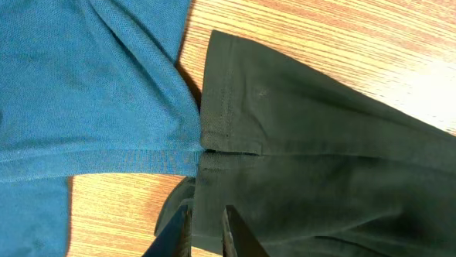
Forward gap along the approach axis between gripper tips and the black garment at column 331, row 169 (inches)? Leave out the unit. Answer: 3.6
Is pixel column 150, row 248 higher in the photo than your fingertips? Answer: no
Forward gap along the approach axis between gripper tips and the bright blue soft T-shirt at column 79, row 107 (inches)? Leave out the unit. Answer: 3.8
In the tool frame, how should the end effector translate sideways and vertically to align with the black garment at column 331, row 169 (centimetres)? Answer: right 9.7, down 4.4
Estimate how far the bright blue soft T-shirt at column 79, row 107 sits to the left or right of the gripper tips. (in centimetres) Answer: left 9.2
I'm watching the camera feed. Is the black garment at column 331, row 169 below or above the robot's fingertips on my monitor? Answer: above
